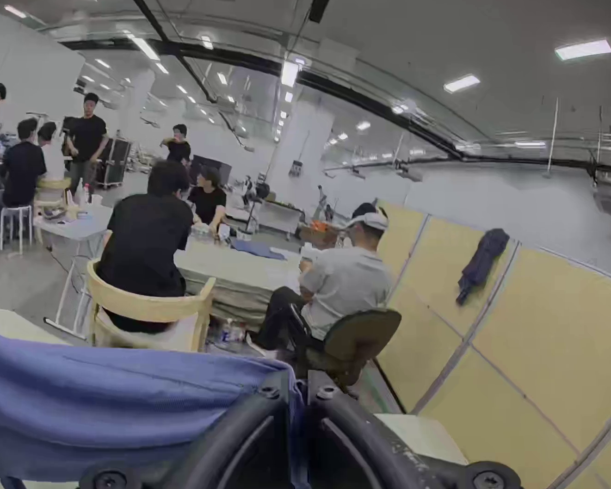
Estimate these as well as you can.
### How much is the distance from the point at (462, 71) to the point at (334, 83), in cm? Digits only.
299

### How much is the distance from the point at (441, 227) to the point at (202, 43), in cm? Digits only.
629

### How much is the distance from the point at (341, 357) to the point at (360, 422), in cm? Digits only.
132

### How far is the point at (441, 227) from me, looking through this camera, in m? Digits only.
1.92

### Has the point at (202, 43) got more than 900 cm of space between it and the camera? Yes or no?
no

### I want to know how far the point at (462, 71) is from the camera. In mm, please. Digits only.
4409

